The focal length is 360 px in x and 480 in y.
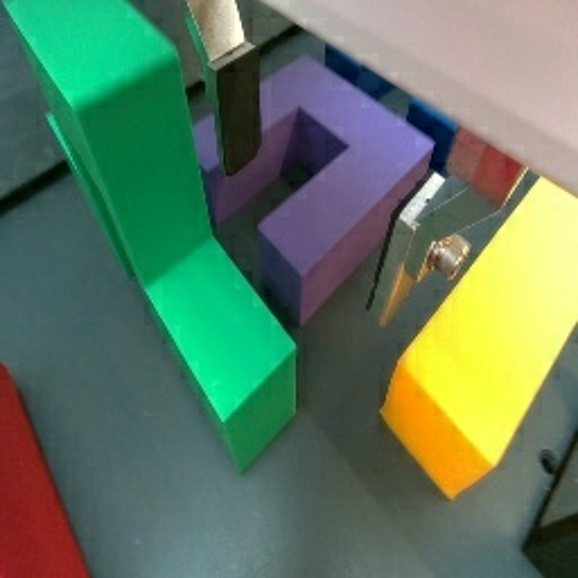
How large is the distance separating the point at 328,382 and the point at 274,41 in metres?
0.238

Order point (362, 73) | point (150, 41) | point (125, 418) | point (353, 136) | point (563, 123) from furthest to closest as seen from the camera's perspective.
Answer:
point (362, 73), point (353, 136), point (125, 418), point (150, 41), point (563, 123)

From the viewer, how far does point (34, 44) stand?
99 millimetres

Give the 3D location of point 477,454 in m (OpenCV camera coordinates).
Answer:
(0.061, 0.039, 0.110)

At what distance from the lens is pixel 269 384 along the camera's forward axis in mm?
117

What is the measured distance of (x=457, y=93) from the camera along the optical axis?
0.063 metres

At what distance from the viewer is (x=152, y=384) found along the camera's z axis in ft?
0.526

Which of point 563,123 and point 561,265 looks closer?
point 563,123

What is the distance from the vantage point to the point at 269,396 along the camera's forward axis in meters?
0.122

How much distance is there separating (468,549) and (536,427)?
5.2cm

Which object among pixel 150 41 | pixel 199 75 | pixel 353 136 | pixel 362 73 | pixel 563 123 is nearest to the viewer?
pixel 563 123

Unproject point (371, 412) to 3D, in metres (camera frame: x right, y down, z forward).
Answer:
(0.039, 0.039, 0.153)

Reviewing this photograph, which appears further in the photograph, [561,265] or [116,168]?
[561,265]

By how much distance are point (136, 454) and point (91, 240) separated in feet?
0.340

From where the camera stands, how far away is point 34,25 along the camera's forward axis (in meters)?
0.104

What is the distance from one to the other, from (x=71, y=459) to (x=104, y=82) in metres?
0.116

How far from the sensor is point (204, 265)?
0.437ft

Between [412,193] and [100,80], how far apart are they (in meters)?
0.091

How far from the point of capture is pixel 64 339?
17.2 cm

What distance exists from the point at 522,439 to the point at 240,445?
117mm

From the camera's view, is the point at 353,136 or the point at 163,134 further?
the point at 353,136

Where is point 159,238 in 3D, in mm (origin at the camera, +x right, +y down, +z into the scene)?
(-43, -14, 122)

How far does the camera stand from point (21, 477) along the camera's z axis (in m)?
0.116
